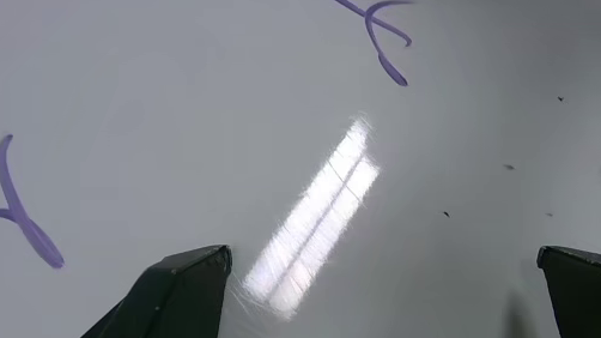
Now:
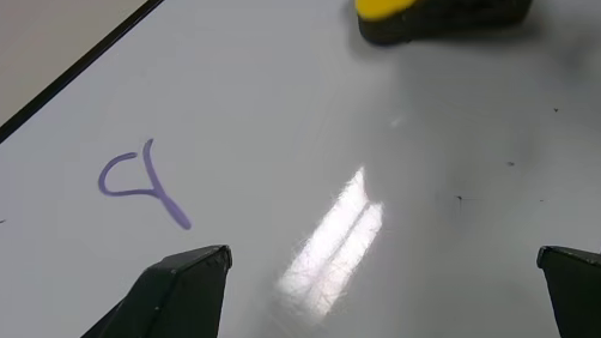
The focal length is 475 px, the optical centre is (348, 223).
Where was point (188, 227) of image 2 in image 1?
[59, 263]
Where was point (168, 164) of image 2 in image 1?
[35, 172]
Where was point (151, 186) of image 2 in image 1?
[6, 205]
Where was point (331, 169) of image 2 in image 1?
[271, 177]
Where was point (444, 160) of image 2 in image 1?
[424, 163]
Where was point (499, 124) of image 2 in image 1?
[492, 116]
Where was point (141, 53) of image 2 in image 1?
[7, 16]
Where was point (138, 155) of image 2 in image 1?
out of view
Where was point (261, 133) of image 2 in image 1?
[174, 128]
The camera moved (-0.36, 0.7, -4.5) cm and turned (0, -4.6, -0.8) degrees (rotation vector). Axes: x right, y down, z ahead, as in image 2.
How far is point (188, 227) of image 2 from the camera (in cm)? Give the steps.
Match in image 1: (59, 263)
Lens distortion: small
With the camera's turn undone = (59, 263) rotated by (0, 4.6, 0.8) degrees = (108, 258)
Parallax in x = 108 - 188 = -80 px
Pixels from centre = 108 - 348 = -240 px
Depth = (focal length * move right - pixels from centre * move ahead) / parallax = (475 * (-0.36) - (-240) * (-4.5)) / (-80) = (-171 - 1080) / (-80) = -1251 / (-80) = 15.6 cm
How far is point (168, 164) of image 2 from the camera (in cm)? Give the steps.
Match in image 1: (35, 172)
Lens distortion: small
With the camera's turn undone = (35, 172) rotated by (0, 4.6, 0.8) degrees = (88, 171)
Parallax in x = 88 - 168 = -80 px
Pixels from centre = 88 - 348 = -260 px
Depth = (focal length * move right - pixels from centre * move ahead) / parallax = (475 * (-0.36) - (-260) * (-4.5)) / (-80) = (-171 - 1170) / (-80) = -1341 / (-80) = 16.8 cm
